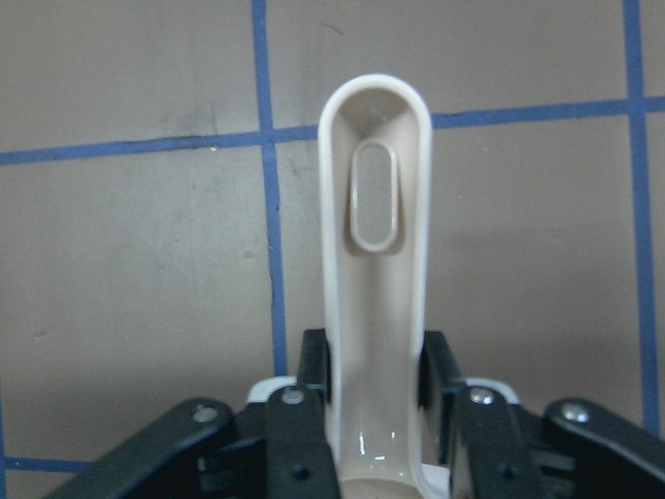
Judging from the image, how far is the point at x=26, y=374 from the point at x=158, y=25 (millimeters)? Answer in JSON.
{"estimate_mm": 284}

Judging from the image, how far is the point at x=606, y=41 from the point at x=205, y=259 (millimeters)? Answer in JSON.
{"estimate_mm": 301}

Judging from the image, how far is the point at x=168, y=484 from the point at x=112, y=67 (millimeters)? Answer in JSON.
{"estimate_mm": 350}

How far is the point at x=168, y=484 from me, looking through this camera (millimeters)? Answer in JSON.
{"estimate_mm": 88}

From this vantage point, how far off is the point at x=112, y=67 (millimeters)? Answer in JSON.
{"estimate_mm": 357}

